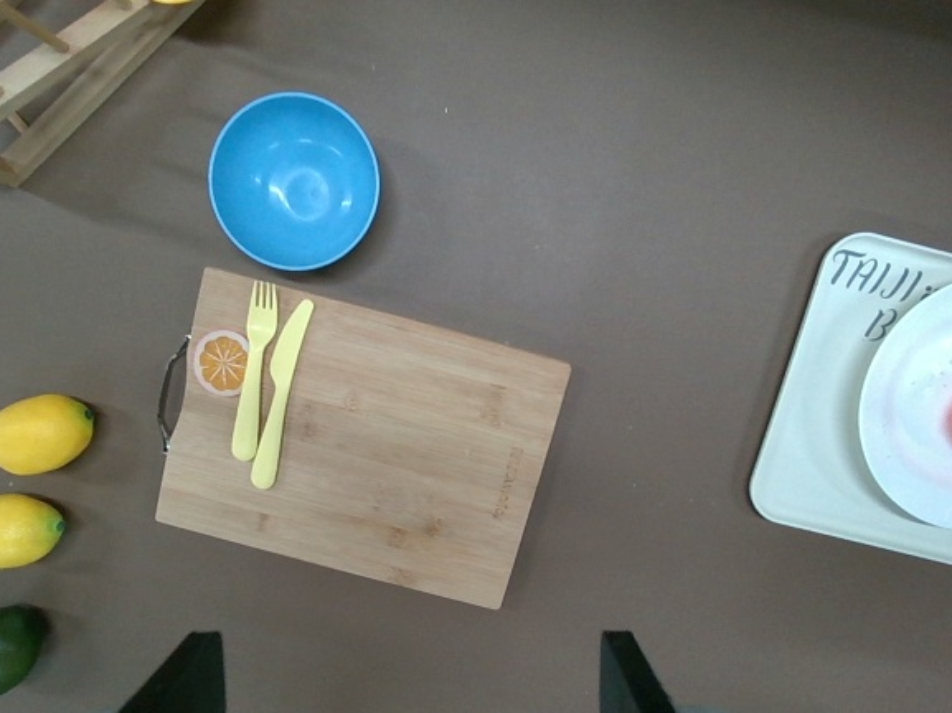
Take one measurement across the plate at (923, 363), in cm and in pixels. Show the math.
Physical size ≈ 19.3 cm
Edge pixels: (918, 304), (918, 517)
Size in pixels = 517 − 304 = 213 px
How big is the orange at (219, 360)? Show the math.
Physical size ≈ 5.5 cm
Edge pixels: (216, 393), (223, 330)
Size in pixels = √((223 − 216)² + (393 − 330)²) = 63 px
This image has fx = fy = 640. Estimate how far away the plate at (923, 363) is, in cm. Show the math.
Distance = focal length × physical size ÷ size in pixels = 640 × 19.3 ÷ 213 = 58.0 cm
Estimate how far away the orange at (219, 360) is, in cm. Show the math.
Distance = focal length × physical size ÷ size in pixels = 640 × 5.5 ÷ 63 = 55.9 cm
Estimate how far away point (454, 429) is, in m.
0.57
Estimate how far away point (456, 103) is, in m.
0.54
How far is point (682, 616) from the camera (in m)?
0.60
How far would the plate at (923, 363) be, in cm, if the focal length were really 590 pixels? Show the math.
Distance = focal length × physical size ÷ size in pixels = 590 × 19.3 ÷ 213 = 53.5 cm
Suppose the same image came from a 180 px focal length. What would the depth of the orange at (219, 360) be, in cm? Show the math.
Distance = focal length × physical size ÷ size in pixels = 180 × 5.5 ÷ 63 = 15.7 cm
